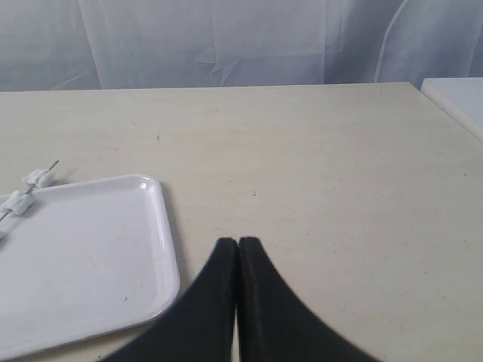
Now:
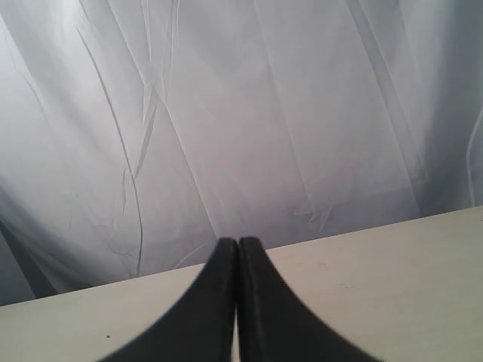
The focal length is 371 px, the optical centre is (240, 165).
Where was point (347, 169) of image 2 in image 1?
[264, 17]
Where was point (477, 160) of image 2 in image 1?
[393, 39]
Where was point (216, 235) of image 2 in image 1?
[98, 67]
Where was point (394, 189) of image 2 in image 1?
[306, 54]
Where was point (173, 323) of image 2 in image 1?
on the gripper
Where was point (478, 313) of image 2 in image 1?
[358, 167]
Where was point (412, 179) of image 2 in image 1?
[327, 46]
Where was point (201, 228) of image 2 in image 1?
[78, 53]
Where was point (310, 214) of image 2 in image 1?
[213, 64]
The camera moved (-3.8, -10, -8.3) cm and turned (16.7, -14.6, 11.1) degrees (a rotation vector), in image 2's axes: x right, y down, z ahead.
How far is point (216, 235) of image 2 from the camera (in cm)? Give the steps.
Same point in image 1: (98, 67)
Lens distortion: small
Without the rotation = (98, 67) rotated by (-16.7, 14.6, -11.1) degrees = (196, 198)
Shift in y = 198 − 235 = -37 px
Pixels from centre = 198 − 165 = 33 px
Depth = (focal length × move down − pixels from centre × move ahead) ÷ shift = (371 × (-10) − 33 × (-8.3)) ÷ (-37) = (-3710 − (-273.9)) ÷ (-37) = -3436.1 ÷ (-37) = 92.9 cm
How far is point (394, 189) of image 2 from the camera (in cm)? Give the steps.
Same point in image 1: (306, 54)
Lens distortion: small
Without the rotation = (306, 54) rotated by (-16.7, 14.6, -11.1) degrees = (391, 141)
Shift in y = 141 − 189 = -48 px
Pixels from centre = 141 − 165 = -24 px
Depth = (focal length × move down − pixels from centre × move ahead) ÷ shift = (371 × (-10) − (-24) × (-8.3)) ÷ (-48) = (-3710 − 199.2) ÷ (-48) = -3909.2 ÷ (-48) = 81.4 cm
